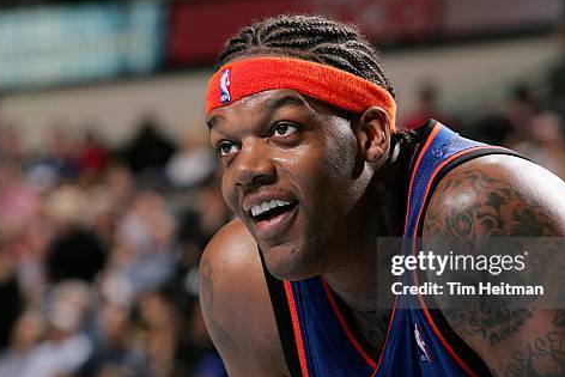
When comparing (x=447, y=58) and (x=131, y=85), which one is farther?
(x=131, y=85)

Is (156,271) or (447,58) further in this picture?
(447,58)

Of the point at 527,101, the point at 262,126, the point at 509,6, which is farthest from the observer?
the point at 509,6

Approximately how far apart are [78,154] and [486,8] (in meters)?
3.93

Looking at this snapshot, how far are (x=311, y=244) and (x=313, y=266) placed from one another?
0.05 metres

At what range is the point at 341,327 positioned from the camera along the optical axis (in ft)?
8.33

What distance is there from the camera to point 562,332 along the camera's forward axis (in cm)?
197

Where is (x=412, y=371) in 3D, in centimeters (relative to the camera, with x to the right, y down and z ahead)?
(27, 38, 234)

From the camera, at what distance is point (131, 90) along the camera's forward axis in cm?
1152

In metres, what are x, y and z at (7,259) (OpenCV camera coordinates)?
(-2.15, 0.55, 8.98)

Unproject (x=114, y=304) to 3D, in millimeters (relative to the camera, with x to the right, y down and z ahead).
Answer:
(-1113, 769, 7560)

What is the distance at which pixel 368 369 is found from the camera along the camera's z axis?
8.15ft

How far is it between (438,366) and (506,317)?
0.23 meters

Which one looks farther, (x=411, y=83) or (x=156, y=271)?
(x=411, y=83)

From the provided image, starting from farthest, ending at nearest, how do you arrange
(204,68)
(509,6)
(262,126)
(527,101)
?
(204,68), (509,6), (527,101), (262,126)

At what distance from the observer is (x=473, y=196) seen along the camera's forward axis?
6.74ft

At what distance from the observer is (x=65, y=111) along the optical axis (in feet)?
38.7

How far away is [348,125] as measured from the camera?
2388mm

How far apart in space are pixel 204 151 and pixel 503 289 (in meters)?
7.15

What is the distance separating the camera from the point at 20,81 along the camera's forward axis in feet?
39.3

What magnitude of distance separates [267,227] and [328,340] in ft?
1.19

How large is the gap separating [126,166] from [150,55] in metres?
1.54

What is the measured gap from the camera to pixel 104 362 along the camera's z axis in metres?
6.93
